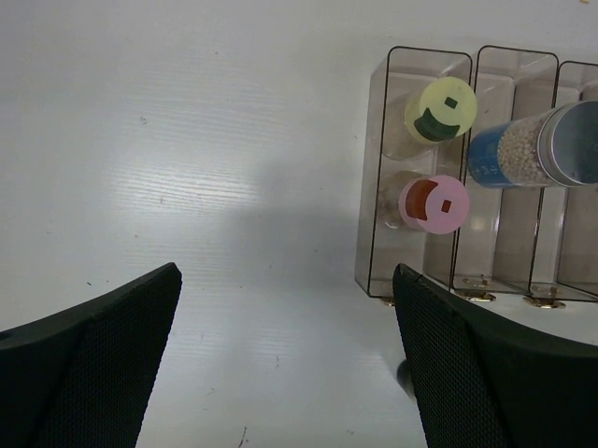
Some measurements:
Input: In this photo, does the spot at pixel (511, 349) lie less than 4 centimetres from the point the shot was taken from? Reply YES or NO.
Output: NO
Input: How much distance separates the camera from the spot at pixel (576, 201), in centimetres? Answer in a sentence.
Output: In camera coordinates, the spot at pixel (576, 201) has a depth of 41.3 centimetres.
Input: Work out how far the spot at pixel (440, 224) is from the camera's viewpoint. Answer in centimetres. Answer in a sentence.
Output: In camera coordinates, the spot at pixel (440, 224) has a depth of 28.7 centimetres.
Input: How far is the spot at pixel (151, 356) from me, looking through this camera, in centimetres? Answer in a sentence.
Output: The spot at pixel (151, 356) appears at a camera distance of 12.0 centimetres.
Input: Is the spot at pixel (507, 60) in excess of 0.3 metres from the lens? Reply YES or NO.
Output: YES
